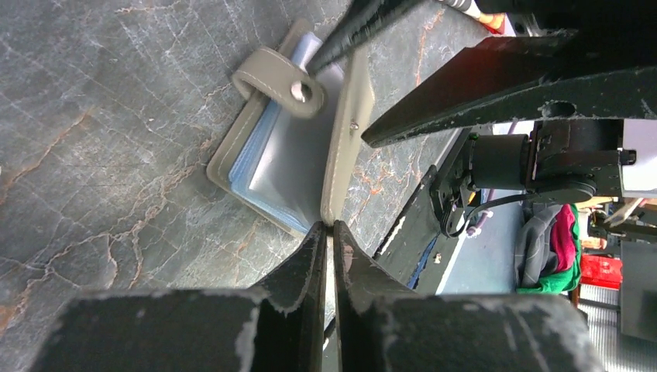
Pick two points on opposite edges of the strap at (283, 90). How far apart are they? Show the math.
Real size ≈ 3.9 cm
Opposite edges: (244, 62), (315, 114)
Size in the image = sqrt((315 - 244)^2 + (114 - 62)^2) = 88 px
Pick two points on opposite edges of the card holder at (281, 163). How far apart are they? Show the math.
Real size ≈ 5.9 cm
Opposite edges: (242, 110), (359, 145)
Size in the image = sqrt((359 - 242)^2 + (145 - 110)^2) = 122 px
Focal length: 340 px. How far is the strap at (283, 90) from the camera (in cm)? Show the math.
Distance from the camera = focal length * real size / size in the image = 340 * 3.9 / 88 = 15.1 cm
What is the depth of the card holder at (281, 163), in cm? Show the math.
Distance from the camera = focal length * real size / size in the image = 340 * 5.9 / 122 = 16.4 cm
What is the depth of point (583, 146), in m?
0.295
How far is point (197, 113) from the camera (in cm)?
14.2
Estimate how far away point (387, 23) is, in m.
0.116
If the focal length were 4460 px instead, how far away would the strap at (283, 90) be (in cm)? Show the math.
Distance from the camera = focal length * real size / size in the image = 4460 * 3.9 / 88 = 197.7 cm
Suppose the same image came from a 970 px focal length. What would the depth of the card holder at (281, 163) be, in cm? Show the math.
Distance from the camera = focal length * real size / size in the image = 970 * 5.9 / 122 = 46.9 cm
